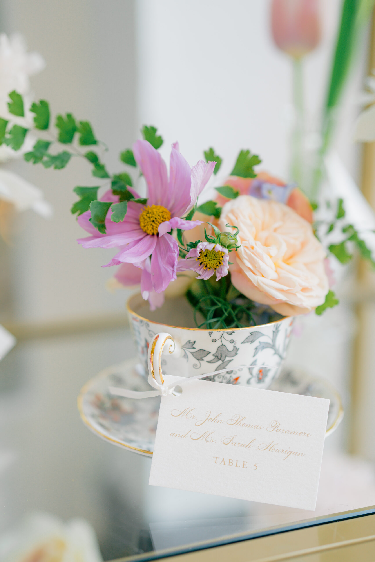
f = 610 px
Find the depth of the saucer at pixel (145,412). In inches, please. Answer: approx. 15 inches
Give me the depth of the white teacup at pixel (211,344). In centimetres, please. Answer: approx. 32 centimetres
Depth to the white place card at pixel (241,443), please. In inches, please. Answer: approx. 12 inches
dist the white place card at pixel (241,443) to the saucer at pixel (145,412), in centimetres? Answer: approx. 10 centimetres
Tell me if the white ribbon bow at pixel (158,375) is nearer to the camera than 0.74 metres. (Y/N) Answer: Y
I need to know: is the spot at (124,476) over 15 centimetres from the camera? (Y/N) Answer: Y
